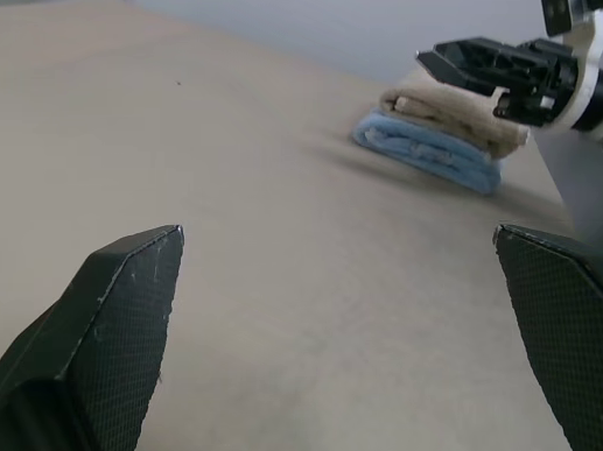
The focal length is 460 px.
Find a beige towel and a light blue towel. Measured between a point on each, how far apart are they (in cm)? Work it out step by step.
Beige towel: at (439, 106), depth ≈ 44.8 cm
Light blue towel: at (420, 147), depth ≈ 45.8 cm
Difference in the image plane ≈ 4.2 cm
Depth difference = 45.8 - 44.8 = 1.0 cm
Total distance = √(difference in the image plane² + depth difference²) = √(4.2² + 1.0²) = 4.3 cm
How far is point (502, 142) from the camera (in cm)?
44.0
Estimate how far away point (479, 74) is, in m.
0.365
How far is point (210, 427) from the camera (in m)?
0.178
